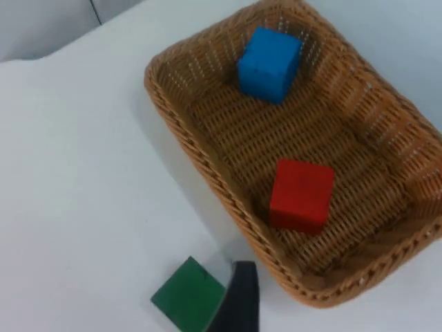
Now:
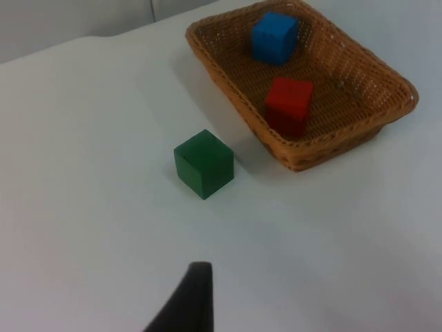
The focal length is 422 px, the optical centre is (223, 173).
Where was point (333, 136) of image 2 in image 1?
[371, 274]
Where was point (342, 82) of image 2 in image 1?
[365, 133]
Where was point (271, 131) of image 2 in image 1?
[282, 268]
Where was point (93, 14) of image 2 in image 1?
[10, 31]
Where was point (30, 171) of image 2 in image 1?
out of view
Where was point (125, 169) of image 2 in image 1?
[86, 302]
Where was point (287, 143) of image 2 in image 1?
[309, 294]
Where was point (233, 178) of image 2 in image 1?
hidden
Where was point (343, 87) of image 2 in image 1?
[367, 140]
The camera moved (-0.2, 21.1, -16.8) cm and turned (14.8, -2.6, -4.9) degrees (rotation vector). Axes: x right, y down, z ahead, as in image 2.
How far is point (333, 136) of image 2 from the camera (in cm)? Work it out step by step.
In image 1: (371, 274)
Lens distortion: small
Corrected for the turn = (371, 274) rotated by (-14.8, 2.6, 4.9) degrees = (395, 418)
Disparity in y = 418 − 136 = 282 px
Pixels from centre = 418 − 173 = 245 px
Depth = (focal length × move down − pixels from centre × move ahead) / disparity = (422 × 21.1 − 245 × (-16.8)) / 282 = (8904.2 − (-4116)) / 282 = 13020.2 / 282 = 46.2 cm
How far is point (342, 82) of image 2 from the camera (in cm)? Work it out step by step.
In image 1: (365, 133)
Lens distortion: small
Corrected for the turn = (365, 133) rotated by (-14.8, 2.6, 4.9) degrees = (387, 256)
Disparity in y = 256 − 82 = 174 px
Pixels from centre = 256 − 173 = 83 px
Depth = (focal length × move down − pixels from centre × move ahead) / disparity = (422 × 21.1 − 83 × (-16.8)) / 174 = (8904.2 − (-1394.4)) / 174 = 10298.6 / 174 = 59.2 cm
